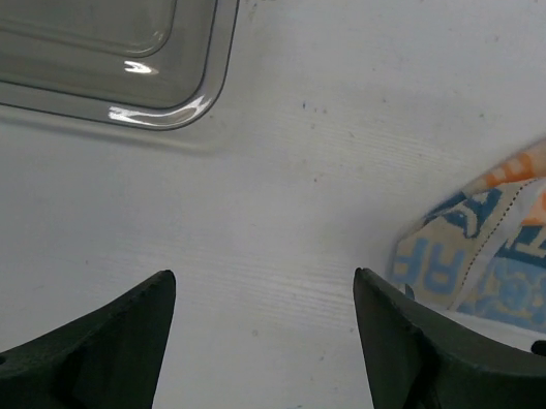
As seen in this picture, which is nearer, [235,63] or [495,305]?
[235,63]

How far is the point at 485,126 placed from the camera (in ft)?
1.14

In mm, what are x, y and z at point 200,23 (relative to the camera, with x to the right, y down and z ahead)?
(-59, -146, 326)

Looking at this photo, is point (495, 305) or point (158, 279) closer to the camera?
point (158, 279)

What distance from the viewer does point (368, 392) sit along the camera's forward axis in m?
0.36

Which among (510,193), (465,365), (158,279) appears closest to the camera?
(465,365)

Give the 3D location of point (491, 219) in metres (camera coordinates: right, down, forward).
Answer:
(0.178, 0.012, 0.320)

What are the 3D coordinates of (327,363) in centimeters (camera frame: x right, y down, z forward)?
(4.9, 14.3, 35.8)

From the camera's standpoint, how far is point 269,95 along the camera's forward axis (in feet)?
1.10

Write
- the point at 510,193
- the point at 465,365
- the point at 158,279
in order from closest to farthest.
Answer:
the point at 465,365
the point at 158,279
the point at 510,193

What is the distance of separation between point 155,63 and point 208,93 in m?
0.05

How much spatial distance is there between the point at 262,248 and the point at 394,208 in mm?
121

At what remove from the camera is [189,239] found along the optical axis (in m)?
0.34

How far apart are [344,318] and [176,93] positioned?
0.788 feet

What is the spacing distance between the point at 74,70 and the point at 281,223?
8.11 inches

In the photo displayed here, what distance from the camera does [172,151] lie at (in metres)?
0.33

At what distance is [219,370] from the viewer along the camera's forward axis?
353 mm

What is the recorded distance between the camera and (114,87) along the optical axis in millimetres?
327

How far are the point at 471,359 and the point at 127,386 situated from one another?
0.267 ft

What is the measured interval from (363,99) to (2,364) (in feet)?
1.04

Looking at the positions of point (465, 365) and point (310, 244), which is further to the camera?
point (310, 244)

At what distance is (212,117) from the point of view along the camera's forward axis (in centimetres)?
33.4

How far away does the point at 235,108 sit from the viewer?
0.34m
